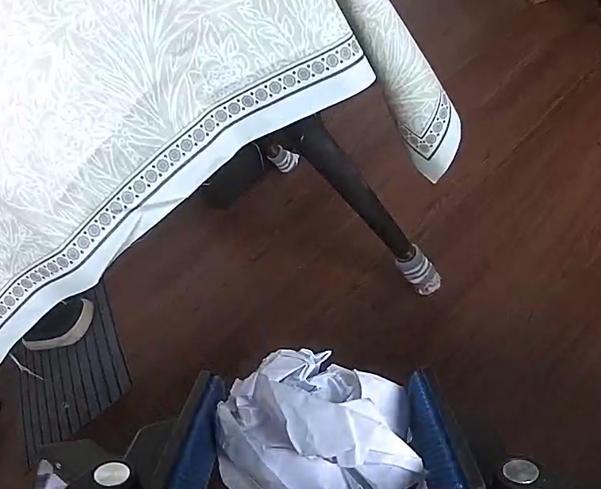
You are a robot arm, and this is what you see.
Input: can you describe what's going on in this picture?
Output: a gripper with blue-sided jaws is holding a scrunched-up piece of white paper above a dark wooden floor. next to it is a table draped with a pale leafy cloth, with a dark leg wearing a striped sock-like cover at the bottom. part of a dark shoe with a light sole shows at the left.
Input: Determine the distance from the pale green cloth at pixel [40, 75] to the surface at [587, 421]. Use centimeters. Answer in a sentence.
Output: In the real scene, the pale green cloth at pixel [40, 75] and the surface at [587, 421] are separated by 72.1 centimeters, point to point.
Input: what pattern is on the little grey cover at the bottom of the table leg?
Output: stripes
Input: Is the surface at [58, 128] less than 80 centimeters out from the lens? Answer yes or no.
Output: yes
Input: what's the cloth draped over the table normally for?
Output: covering and protecting a table
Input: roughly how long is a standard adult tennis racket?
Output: about 27 inches (69 cm)
